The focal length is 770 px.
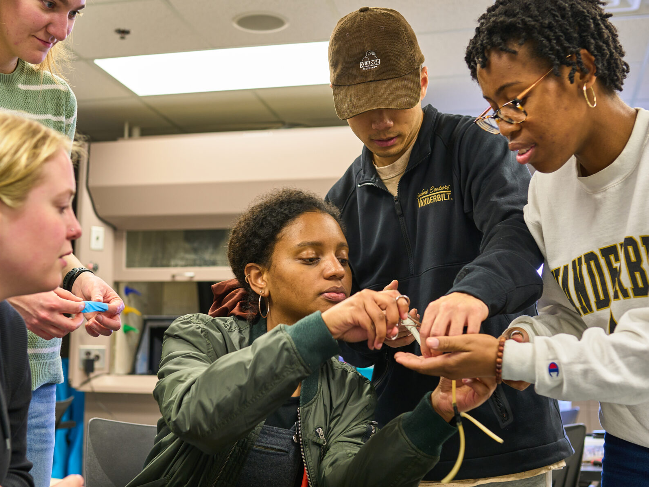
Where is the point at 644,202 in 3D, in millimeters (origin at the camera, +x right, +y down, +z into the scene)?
(581, -73, 1461)

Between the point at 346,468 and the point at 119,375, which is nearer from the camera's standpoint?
the point at 346,468

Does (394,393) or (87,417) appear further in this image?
(87,417)

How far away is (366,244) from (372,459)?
63cm

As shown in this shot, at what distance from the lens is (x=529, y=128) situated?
1.51 metres

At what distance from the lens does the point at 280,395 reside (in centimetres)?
140

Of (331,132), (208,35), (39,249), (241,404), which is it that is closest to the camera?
(39,249)

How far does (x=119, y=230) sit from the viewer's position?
21.8ft

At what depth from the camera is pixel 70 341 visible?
6.34 m

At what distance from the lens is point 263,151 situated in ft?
19.8

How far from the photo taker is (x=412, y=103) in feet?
6.09

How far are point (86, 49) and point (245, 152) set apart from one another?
1.54m

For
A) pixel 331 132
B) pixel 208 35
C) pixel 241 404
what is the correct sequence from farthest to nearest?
pixel 331 132
pixel 208 35
pixel 241 404

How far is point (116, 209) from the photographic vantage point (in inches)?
249

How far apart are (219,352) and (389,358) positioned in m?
0.42

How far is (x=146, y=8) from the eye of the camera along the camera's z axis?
4422 mm

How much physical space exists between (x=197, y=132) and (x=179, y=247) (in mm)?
1019

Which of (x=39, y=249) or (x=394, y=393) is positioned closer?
(x=39, y=249)

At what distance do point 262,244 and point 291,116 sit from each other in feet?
14.8

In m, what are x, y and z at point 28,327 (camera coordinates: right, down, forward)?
(-0.61, 0.17, 1.55)

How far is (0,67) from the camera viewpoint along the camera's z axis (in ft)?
5.44

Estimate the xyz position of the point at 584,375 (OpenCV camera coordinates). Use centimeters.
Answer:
(42, 21, 128)

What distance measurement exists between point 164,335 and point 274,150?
174 inches
